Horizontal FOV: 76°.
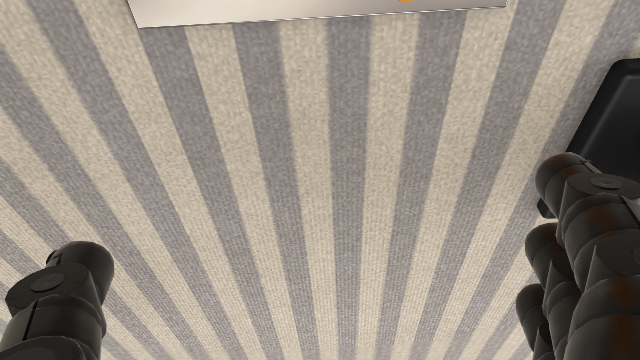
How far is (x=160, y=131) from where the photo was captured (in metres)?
0.429

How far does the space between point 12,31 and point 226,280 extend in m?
0.436

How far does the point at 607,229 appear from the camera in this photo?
0.080 meters

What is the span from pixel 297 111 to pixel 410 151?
13.7cm

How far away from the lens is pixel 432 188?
20.01 inches

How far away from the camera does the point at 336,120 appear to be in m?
0.425

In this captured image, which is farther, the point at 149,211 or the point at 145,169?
the point at 149,211

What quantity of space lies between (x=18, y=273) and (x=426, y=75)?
64.9 cm

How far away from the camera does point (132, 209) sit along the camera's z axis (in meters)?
0.521

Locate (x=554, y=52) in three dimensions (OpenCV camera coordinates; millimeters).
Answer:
(213, -116, 375)

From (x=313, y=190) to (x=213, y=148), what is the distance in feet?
0.427

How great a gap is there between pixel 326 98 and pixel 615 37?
0.861 ft

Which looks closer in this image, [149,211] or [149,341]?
[149,211]

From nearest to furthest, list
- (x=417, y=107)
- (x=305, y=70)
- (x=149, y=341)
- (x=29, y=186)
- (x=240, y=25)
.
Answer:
1. (x=240, y=25)
2. (x=305, y=70)
3. (x=417, y=107)
4. (x=29, y=186)
5. (x=149, y=341)

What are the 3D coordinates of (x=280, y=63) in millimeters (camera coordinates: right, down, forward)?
(-36, -106, 375)

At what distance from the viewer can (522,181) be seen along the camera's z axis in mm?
504

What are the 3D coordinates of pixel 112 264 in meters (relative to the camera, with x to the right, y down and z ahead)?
(-0.067, 0.027, 0.133)

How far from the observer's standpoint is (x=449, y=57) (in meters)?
0.375

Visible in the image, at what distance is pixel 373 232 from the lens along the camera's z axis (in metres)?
0.573

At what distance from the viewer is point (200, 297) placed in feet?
2.285

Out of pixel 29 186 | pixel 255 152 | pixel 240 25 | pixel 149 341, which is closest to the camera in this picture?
pixel 240 25

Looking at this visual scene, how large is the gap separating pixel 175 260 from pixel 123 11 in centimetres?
37.9

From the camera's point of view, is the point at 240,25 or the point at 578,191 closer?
the point at 578,191
